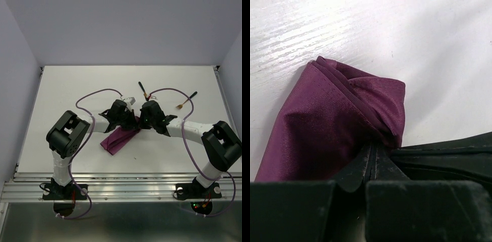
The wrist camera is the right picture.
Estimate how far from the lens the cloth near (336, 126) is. about 0.122 m
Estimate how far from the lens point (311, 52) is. about 0.127 m
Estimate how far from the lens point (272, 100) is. about 0.119 m
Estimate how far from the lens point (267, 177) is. about 0.114 m
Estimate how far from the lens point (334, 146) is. about 0.126 m
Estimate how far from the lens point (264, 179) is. about 0.115 m
